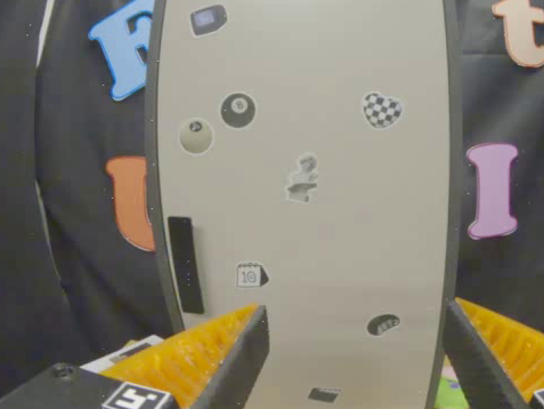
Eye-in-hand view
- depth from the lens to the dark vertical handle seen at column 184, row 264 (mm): 463
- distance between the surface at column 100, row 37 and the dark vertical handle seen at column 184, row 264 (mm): 984
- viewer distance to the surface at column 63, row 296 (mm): 1076
